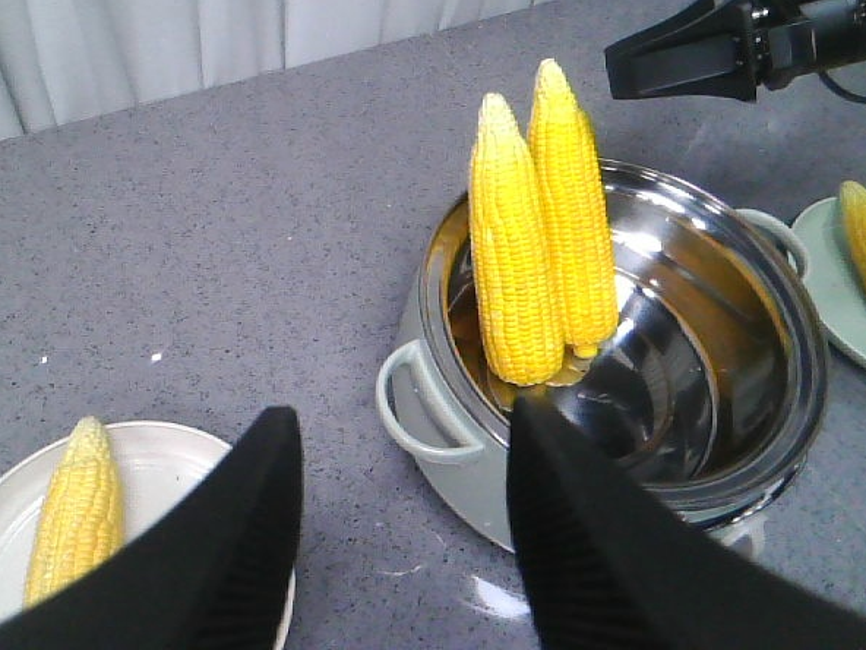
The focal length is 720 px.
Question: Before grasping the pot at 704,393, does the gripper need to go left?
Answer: No

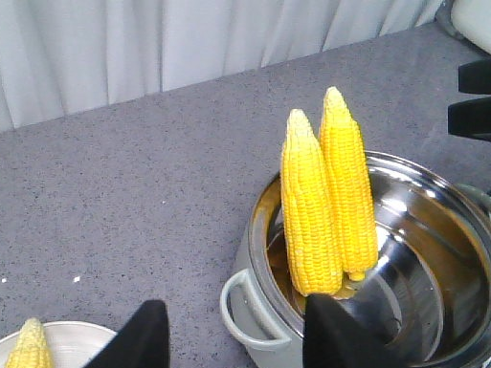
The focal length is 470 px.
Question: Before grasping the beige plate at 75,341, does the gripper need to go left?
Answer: Yes

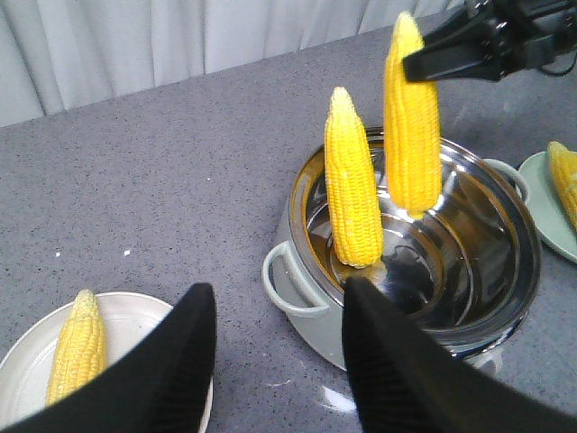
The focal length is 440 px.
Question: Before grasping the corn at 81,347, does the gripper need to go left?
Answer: Yes

